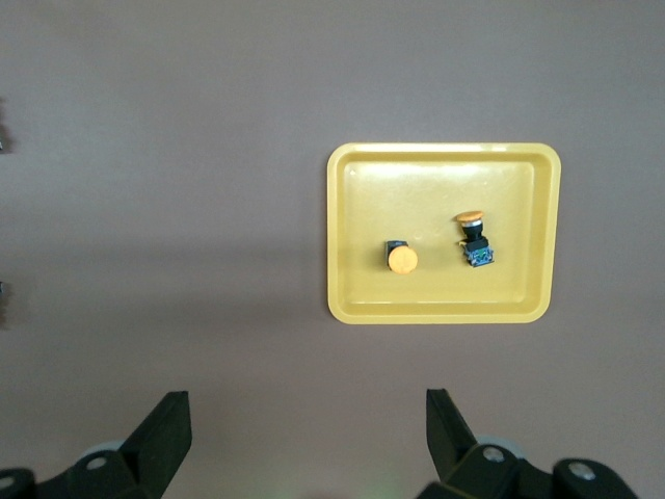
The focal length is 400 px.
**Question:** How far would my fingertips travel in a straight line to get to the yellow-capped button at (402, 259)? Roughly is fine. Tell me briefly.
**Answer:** From the fingertips, the distance to the yellow-capped button at (402, 259) comes to 0.39 m.

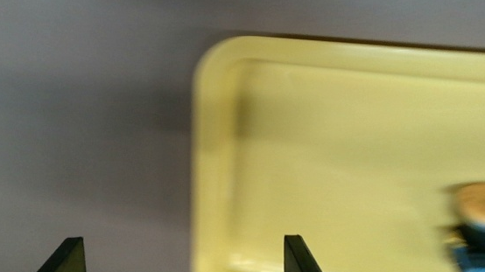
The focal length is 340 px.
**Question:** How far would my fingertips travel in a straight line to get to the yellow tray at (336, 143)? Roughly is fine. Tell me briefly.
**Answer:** From the fingertips, the distance to the yellow tray at (336, 143) comes to 0.15 m.

